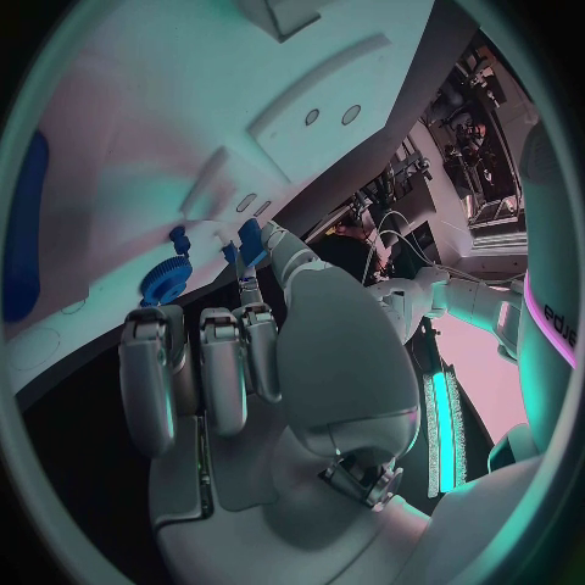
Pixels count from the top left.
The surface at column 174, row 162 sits 0.06m from the camera.
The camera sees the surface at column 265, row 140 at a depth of 0.09m.
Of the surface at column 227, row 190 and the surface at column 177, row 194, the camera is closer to the surface at column 177, row 194.
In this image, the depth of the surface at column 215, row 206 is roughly 0.12m.
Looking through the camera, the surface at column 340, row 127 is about 0.12m away.
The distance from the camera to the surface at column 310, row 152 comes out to 0.14m.
